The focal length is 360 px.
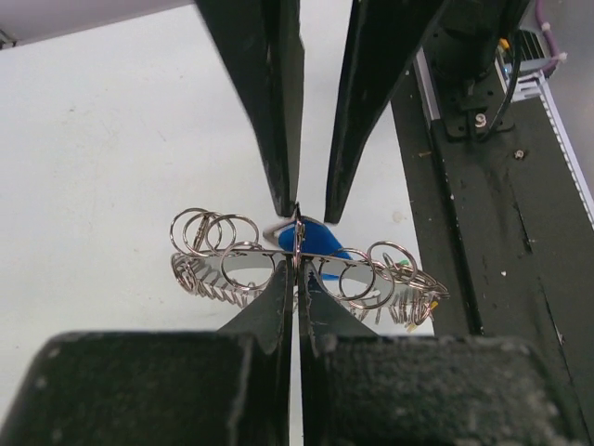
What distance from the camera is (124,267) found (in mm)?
431

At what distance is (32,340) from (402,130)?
50.2cm

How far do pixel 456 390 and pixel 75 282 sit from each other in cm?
49.9

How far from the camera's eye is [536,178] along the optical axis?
0.366m

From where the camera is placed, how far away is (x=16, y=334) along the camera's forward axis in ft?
1.400

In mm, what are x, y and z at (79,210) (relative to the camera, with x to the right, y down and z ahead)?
(-293, -20, 476)

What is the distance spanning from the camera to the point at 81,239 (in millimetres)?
459

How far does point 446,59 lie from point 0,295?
0.608 m

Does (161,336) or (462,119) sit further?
(462,119)

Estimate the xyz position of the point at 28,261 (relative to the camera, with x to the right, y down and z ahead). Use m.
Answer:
(-0.351, 0.046, 0.462)

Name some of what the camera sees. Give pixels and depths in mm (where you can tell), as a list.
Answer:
- keyring (243,270)
- blue-tagged key (320,240): 154 mm

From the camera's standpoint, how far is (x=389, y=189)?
1.309ft

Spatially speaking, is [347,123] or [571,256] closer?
[347,123]

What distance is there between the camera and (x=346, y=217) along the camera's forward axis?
1.304 ft

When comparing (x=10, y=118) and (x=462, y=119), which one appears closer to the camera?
(x=462, y=119)

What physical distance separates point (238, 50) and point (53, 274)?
477 mm

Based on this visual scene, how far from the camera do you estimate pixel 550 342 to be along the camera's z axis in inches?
12.31

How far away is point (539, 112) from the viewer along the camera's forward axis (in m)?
0.392
